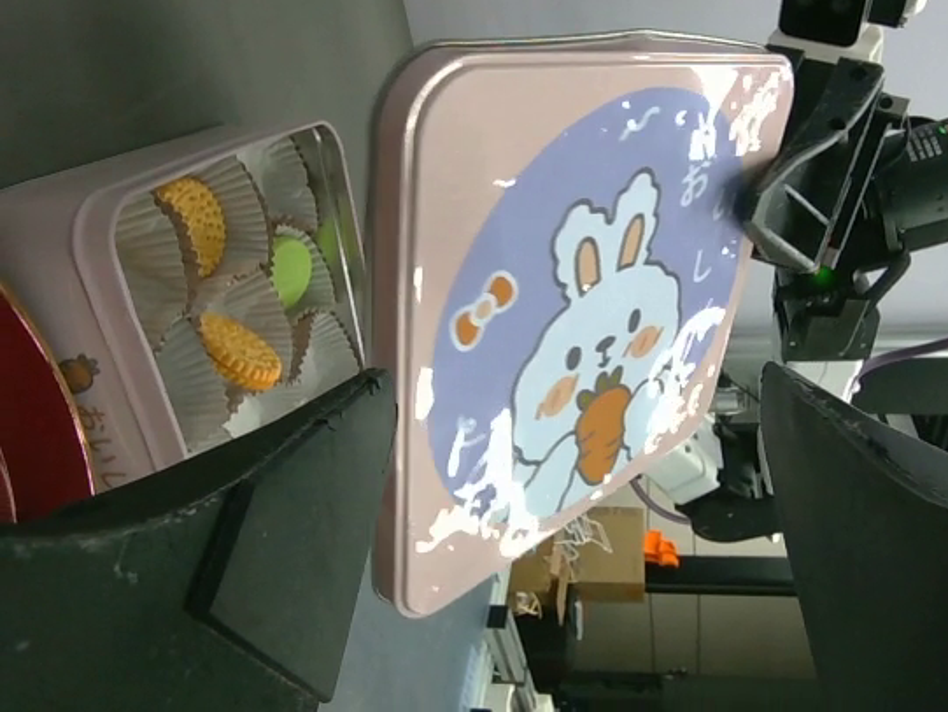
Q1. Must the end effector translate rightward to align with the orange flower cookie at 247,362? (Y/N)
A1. N.

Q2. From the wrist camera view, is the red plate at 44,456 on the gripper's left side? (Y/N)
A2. Y.

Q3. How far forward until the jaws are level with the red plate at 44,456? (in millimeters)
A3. Roughly 26 mm.

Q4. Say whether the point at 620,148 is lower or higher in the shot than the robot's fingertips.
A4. Higher.

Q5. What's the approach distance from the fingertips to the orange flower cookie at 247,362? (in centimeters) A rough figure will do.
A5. Roughly 10 cm.

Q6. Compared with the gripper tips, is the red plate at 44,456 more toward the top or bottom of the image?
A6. Bottom.

